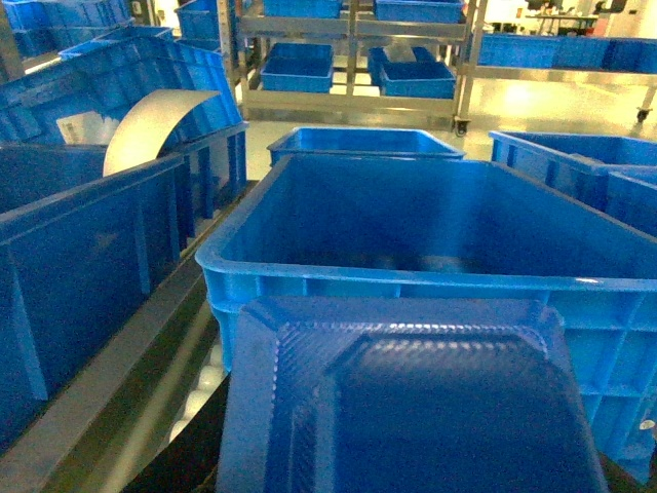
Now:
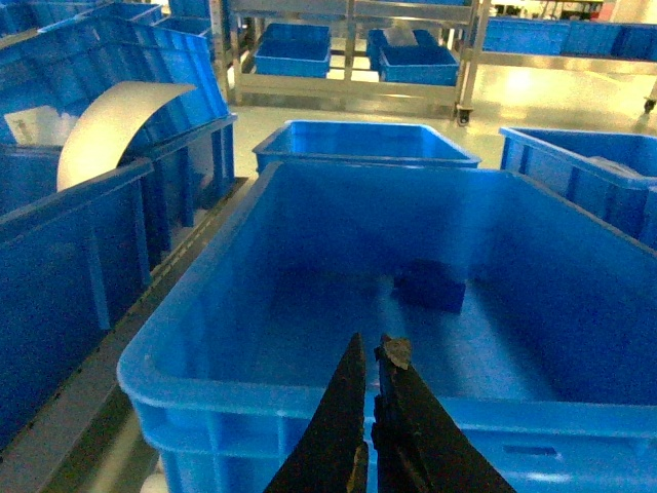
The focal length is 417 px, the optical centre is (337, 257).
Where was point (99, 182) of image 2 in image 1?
[144, 167]
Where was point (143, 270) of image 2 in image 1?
[174, 250]
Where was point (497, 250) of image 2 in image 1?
[481, 230]
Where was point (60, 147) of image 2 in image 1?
[104, 145]
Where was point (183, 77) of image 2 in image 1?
[204, 88]
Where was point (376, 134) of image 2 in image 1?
[375, 138]
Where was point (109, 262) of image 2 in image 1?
[150, 236]
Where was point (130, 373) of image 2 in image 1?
[204, 258]
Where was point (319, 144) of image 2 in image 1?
[324, 148]
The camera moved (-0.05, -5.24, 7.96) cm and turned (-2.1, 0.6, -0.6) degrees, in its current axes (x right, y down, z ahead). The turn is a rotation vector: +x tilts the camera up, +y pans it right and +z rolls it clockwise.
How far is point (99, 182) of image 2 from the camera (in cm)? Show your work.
Match in image 1: (144, 167)
Lens distortion: small
With the camera's turn undone = (144, 167) rotated by (2.1, -0.6, 0.6) degrees = (138, 148)
Disparity in x = 138 - 99 = 39 px
Pixels from centre = 138 - 337 = -199 px
Depth = (focal length * move right - pixels from centre * move ahead) / disparity = (417 * (-0.05) - (-199) * 7.96) / 39 = (-20.85 - (-1584.04)) / 39 = 1563.19 / 39 = 40.1 cm
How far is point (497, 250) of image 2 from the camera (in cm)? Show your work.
Match in image 1: (481, 230)
Lens distortion: small
With the camera's turn undone = (481, 230) rotated by (2.1, -0.6, 0.6) degrees = (477, 216)
Disparity in y = 216 - 250 = -34 px
Pixels from centre = 216 - 257 = -41 px
Depth = (focal length * move down - pixels from centre * move ahead) / disparity = (417 * (-5.24) - (-41) * 7.96) / (-34) = (-2185.08 - (-326.36)) / (-34) = -1858.72 / (-34) = 54.7 cm
